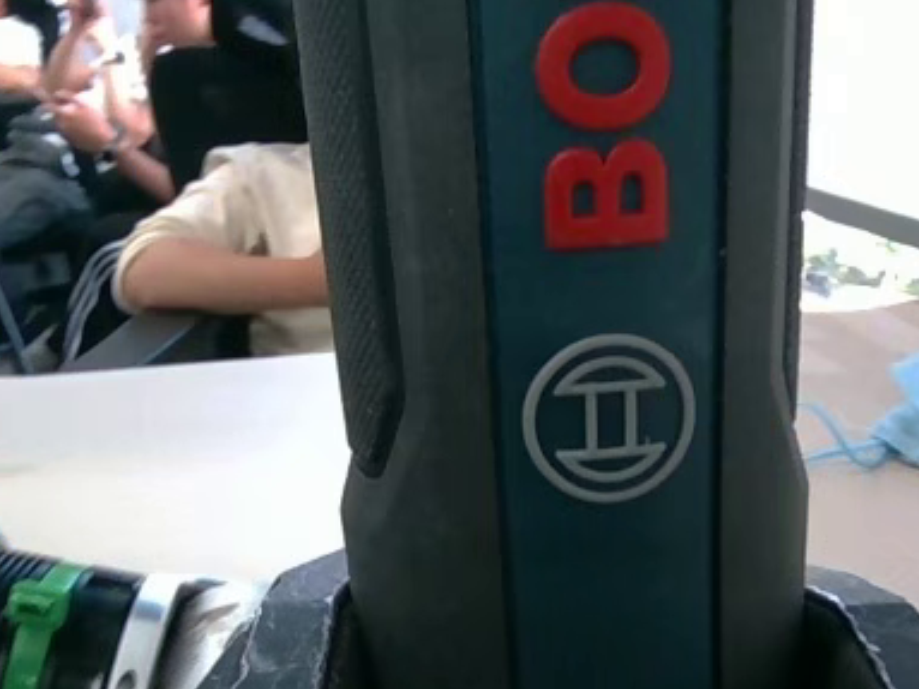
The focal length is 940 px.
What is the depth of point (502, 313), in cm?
6.1
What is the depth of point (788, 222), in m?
0.063
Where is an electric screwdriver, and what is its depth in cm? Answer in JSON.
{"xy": [557, 87], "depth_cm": 5.7}
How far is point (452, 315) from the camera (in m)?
0.062
